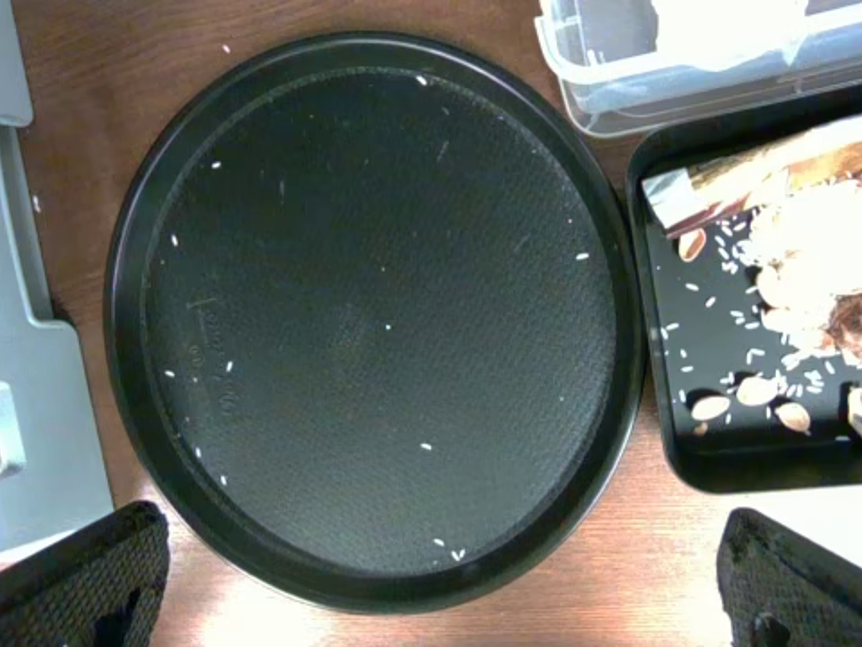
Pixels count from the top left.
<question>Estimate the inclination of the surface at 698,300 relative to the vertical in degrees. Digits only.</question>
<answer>89</answer>
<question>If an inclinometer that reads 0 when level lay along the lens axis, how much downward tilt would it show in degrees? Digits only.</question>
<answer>73</answer>
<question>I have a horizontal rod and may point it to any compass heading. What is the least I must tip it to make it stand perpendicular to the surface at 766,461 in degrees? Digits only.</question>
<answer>16</answer>
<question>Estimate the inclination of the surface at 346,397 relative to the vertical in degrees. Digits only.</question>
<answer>90</answer>
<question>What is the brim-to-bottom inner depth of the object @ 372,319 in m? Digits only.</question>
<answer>0.015</answer>
